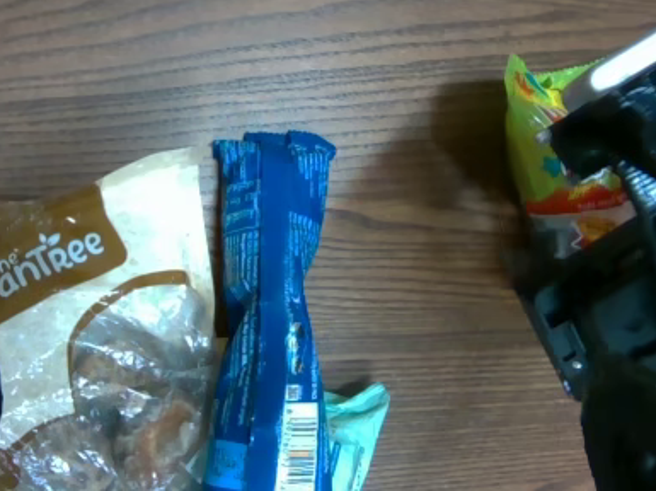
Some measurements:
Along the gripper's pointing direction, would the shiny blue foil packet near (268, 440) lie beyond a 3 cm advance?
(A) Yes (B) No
A
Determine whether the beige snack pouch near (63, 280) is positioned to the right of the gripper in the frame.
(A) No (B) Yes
A
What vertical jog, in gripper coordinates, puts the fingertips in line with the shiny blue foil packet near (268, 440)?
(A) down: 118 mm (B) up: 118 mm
A
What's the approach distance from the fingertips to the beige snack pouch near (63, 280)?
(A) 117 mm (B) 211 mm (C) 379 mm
A
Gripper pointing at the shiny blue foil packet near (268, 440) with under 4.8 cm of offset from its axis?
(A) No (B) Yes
A
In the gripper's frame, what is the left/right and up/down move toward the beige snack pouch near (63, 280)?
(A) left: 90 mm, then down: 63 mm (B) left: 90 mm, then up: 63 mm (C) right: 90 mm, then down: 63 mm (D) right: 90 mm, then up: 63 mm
A
